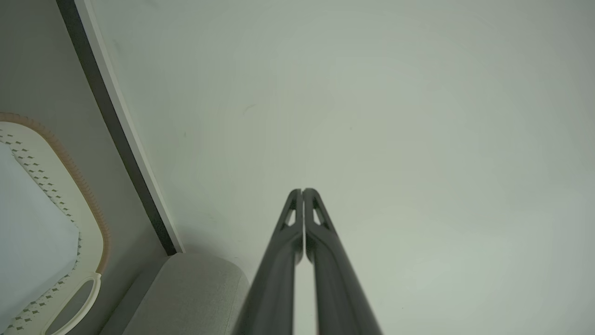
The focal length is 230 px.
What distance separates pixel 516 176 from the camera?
0.607m

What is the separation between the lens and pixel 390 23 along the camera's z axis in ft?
1.454

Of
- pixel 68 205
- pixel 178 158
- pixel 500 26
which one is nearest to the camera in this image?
pixel 68 205

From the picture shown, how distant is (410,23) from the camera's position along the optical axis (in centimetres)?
44.0

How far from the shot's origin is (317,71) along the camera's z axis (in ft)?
1.628

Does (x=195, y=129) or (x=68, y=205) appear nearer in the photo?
(x=68, y=205)

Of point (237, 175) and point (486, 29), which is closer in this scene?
point (486, 29)

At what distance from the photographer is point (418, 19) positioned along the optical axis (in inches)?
17.19

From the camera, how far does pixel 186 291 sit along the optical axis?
586 mm

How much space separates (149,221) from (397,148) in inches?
31.60

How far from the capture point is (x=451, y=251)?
0.782 m

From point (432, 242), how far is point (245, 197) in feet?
2.088

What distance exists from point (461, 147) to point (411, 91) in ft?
0.692

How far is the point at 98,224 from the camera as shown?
400mm

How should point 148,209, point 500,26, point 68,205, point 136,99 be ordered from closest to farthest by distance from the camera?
point 68,205, point 500,26, point 136,99, point 148,209

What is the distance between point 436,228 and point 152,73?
2.974ft

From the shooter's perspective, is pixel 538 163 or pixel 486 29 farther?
pixel 538 163

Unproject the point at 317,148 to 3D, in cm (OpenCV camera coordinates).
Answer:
(4.9, -7.3, 59.6)

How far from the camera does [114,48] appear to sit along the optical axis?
0.483 m

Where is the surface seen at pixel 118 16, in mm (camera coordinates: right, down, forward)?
(-375, -332, 451)

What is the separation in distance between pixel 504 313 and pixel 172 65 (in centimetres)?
155.9

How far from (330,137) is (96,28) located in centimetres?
57.0

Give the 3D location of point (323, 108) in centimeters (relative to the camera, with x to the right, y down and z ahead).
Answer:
(5.9, -16.2, 53.9)
